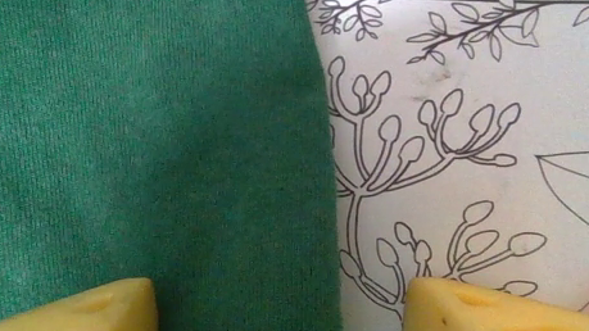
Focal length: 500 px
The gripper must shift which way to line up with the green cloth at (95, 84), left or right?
left
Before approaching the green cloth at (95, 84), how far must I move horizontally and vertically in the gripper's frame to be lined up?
left by 0.035 m; up by 0.036 m
